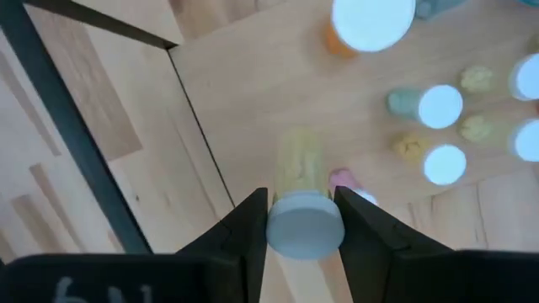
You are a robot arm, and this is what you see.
| breadth of the wide white cap at pixel (306, 226) | 2.4 centimetres |
| the wide white cap at pixel (306, 226) z distance from camera | 8.6 centimetres |
